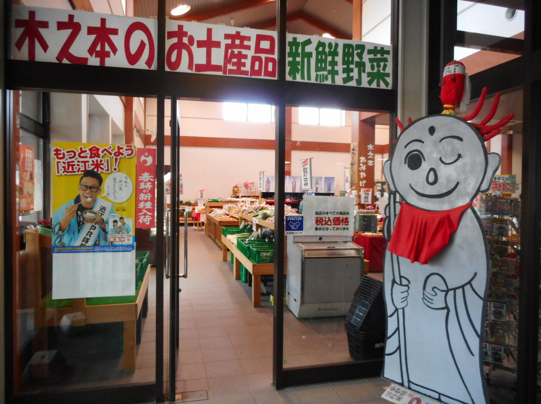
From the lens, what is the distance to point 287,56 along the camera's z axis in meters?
2.87

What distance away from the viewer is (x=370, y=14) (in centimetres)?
323

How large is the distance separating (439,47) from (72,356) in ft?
12.2

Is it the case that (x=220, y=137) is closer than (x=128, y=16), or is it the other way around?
(x=128, y=16)

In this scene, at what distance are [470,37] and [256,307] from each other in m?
3.77

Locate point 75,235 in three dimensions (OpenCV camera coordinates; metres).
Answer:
(-1.34, 0.23, 2.57)

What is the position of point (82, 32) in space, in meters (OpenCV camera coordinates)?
(-1.24, -1.12, 2.47)

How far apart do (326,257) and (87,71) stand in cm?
279

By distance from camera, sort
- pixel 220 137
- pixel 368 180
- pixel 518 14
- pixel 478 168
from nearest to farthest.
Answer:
pixel 478 168 < pixel 518 14 < pixel 368 180 < pixel 220 137

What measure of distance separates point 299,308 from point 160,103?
2497 mm

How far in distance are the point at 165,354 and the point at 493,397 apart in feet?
7.93

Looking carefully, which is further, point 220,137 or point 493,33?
point 220,137

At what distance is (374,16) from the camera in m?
3.20

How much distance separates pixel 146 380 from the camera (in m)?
2.73

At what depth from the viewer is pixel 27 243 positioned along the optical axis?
8.44 feet

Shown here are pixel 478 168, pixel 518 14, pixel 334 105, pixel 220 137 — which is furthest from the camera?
pixel 220 137

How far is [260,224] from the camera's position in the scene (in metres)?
5.69

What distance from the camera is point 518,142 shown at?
2.35 meters

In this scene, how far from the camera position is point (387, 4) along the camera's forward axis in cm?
315

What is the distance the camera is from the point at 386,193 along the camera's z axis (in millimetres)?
3373

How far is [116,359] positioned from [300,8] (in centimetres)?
308

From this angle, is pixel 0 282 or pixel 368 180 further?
pixel 368 180

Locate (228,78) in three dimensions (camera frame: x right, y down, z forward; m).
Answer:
(-0.31, -0.91, 2.75)
